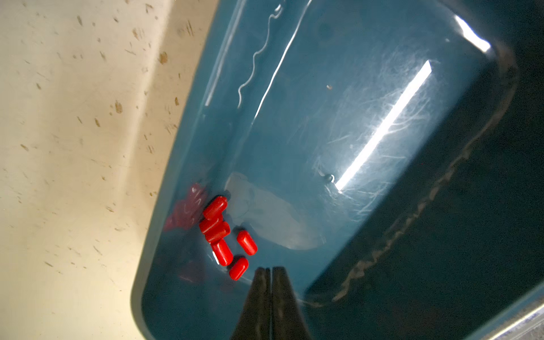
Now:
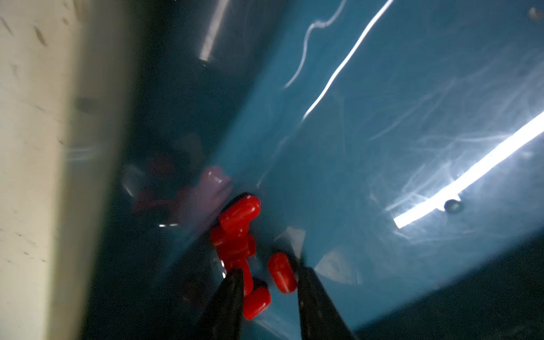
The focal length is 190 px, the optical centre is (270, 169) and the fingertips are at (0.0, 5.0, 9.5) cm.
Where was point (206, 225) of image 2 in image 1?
[196, 218]
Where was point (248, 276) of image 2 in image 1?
[227, 250]
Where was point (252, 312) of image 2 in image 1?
[237, 274]
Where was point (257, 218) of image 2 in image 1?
[227, 208]
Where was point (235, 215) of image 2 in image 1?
[212, 210]
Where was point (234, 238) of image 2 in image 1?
[214, 226]
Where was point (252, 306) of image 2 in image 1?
[236, 270]
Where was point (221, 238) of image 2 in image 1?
[206, 227]
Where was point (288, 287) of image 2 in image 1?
[252, 250]
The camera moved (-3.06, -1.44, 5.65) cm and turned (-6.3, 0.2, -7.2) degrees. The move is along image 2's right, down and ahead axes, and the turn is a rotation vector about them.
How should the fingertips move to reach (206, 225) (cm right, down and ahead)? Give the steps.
Same point in image 1: (196, 218)
Lens distortion: small
With the camera's turn undone = (196, 218) rotated by (6.3, -0.2, 7.2) degrees = (192, 187)
Disparity in y = 187 - 225 = -38 px
Pixels from centre = 187 - 169 = 18 px
Depth = (focal length · move down - pixels from centre · move ahead) / disparity = (190 · (-1.44) - 18 · 5.65) / (-38) = (-273.6 - 101.7) / (-38) = -375.3 / (-38) = 9.9 cm
Right of the camera = (x - centre x) · depth / focal length = (206 - 270) · 9.9 / 190 = -3.3 cm
Down from the camera = (y - centre y) · depth / focal length = (225 - 169) · 9.9 / 190 = 2.9 cm
Offset = (right, down, depth) - fingertips = (-3.3, 2.9, 9.9) - (0.0, 5.0, 9.5) = (-3.3, -2.1, 0.4) cm
Would the fingertips close on that exact spot? no
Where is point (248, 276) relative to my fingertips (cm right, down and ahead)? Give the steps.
Same point in image 1: (227, 250)
Lens distortion: small
With the camera's turn undone = (227, 250) rotated by (6.3, -0.2, 7.2) degrees = (220, 221)
Disparity in y = 221 - 276 = -55 px
Pixels from centre = 221 - 169 = 52 px
Depth = (focal length · move down - pixels from centre · move ahead) / disparity = (190 · (-1.44) - 52 · 5.65) / (-55) = (-273.6 - 293.8) / (-55) = -567.4 / (-55) = 10.3 cm
Right of the camera ≈ -1.2 cm
Down from the camera ≈ 5.5 cm
Offset = (right, down, depth) - fingertips = (-1.2, 5.5, 10.3) - (0.0, 5.0, 9.5) = (-1.2, 0.5, 0.8) cm
Would the fingertips close on that exact spot? yes
